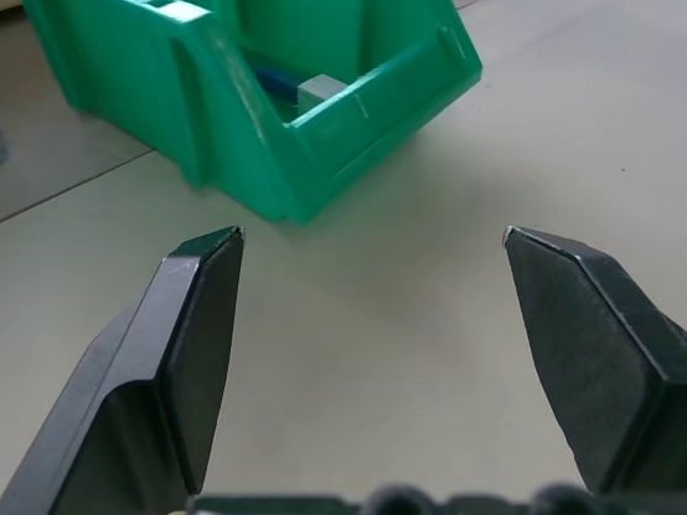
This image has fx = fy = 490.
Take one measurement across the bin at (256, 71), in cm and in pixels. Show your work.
Physical span ≈ 19.8 cm
Edges: (52, 71), (481, 71)
Span in the image = 481 - 52 = 429 px
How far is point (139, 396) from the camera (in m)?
0.06
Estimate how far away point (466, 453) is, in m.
0.13
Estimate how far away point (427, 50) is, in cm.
20.6
